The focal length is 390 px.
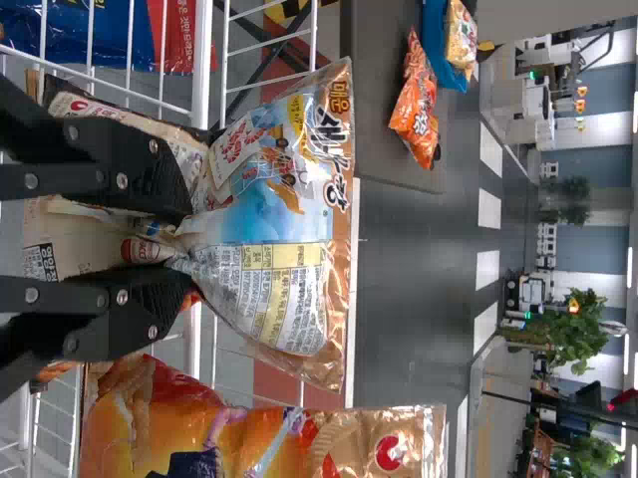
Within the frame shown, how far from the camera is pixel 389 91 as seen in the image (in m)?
0.997

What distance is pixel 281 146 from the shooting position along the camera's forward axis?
174 millimetres

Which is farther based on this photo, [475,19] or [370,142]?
[475,19]

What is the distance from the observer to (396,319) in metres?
3.255

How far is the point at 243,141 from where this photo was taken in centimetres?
18.4

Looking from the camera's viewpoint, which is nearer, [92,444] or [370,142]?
[92,444]

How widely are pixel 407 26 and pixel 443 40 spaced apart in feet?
0.474

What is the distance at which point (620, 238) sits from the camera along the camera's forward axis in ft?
22.734

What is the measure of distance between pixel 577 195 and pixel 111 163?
8738mm

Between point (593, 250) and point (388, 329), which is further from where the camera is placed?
point (593, 250)

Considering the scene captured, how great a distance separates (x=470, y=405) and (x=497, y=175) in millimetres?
3378

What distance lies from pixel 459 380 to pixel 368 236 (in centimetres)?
277.4

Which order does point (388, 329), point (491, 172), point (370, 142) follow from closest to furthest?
point (370, 142), point (388, 329), point (491, 172)

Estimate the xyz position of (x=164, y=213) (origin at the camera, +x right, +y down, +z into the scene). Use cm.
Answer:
(-6.6, -1.0, 16.3)

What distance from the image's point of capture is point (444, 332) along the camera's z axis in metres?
4.169

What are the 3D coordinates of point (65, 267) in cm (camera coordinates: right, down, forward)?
(-11.6, 1.4, 17.5)

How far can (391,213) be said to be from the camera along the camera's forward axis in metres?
3.161

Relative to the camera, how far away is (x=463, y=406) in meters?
4.742

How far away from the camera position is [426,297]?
3.768m

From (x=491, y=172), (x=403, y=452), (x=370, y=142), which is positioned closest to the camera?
(x=403, y=452)

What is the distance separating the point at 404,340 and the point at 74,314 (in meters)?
3.463

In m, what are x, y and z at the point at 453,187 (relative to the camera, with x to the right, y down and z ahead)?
(1.434, -0.544, 4.343)

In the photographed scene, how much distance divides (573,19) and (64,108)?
6.358 ft
